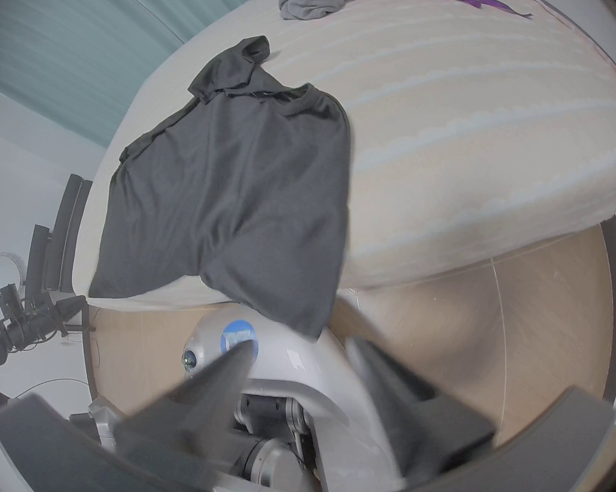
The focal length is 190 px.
Question: Measure how much further back the surface at (199, 125) is relative to the surface at (391, 72). (in millimetres)
Answer: 101 millimeters

Question: I want the one farther from the camera, the surface at (201, 237) or the surface at (162, 140).
Answer: the surface at (162, 140)

Question: The surface at (136, 216) or the surface at (340, 235): which one is nearer the camera?
Answer: the surface at (340, 235)

Question: What's the range from the camera to the surface at (448, 227)? (in millimetres)
Answer: 145 millimeters

Question: Say how far the surface at (391, 72) is from the surface at (162, 140). (in millimetres)
Answer: 426 millimeters

